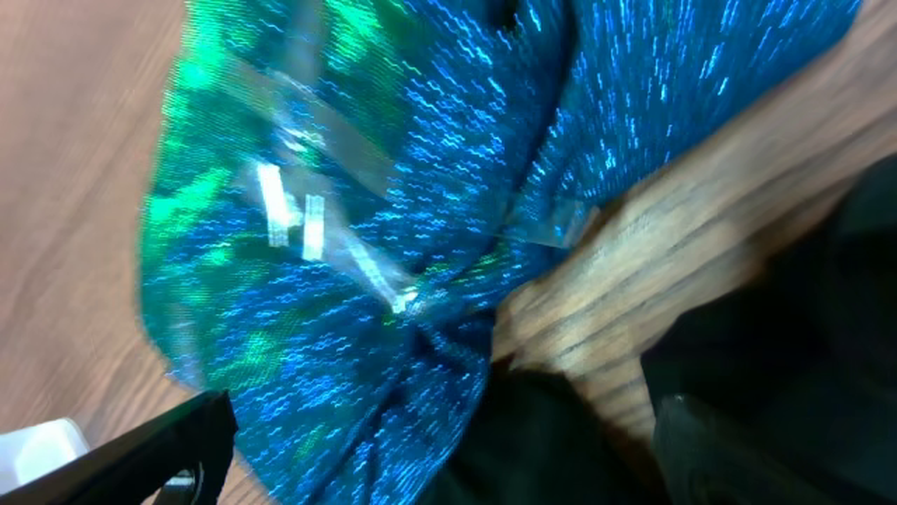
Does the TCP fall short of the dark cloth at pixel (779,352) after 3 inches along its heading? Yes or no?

No

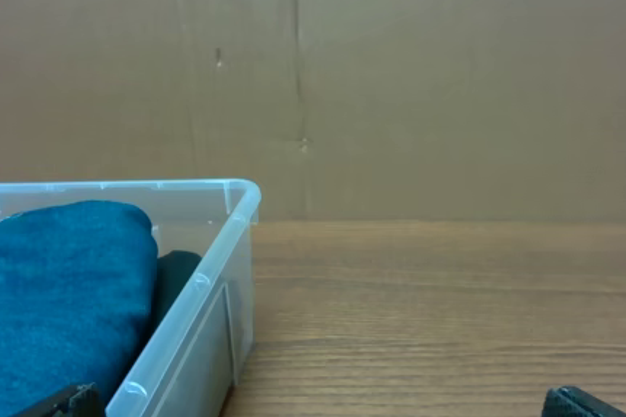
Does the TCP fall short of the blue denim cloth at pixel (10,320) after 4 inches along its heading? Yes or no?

Yes

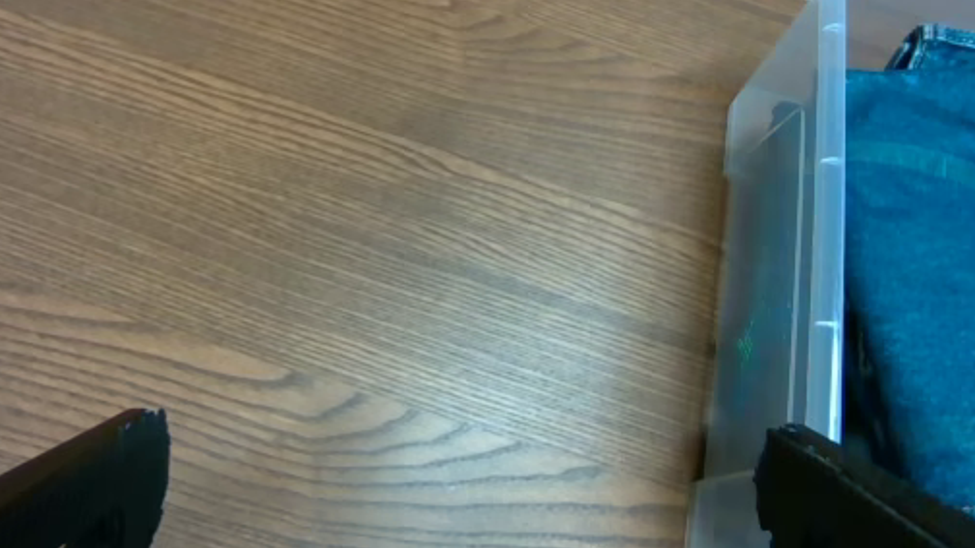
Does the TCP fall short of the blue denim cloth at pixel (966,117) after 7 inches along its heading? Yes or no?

Yes

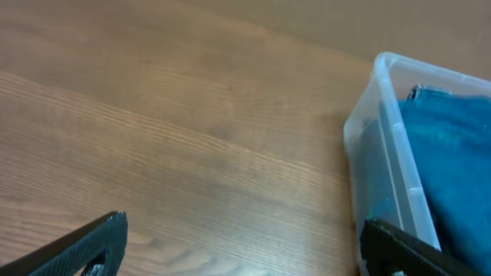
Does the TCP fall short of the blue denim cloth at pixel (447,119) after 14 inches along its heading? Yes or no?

No

